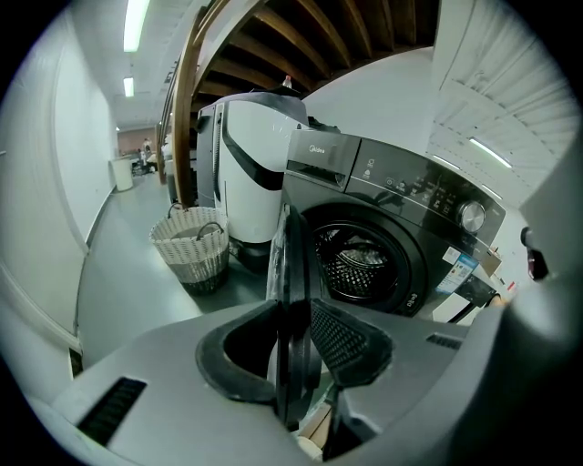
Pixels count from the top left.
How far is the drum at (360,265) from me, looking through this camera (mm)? The depth is 783 mm.
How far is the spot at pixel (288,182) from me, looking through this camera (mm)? The depth is 414 mm.
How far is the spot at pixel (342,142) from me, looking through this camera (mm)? The depth is 270 mm.
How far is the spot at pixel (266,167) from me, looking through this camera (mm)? The depth is 629 mm.
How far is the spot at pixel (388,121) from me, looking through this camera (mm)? The depth is 1026 mm.
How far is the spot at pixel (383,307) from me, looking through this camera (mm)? The depth is 373 mm.
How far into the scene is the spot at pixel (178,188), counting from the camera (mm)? The spot at pixel (178,188) sits about 1127 mm away.
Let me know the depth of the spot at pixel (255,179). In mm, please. 638 mm or so.
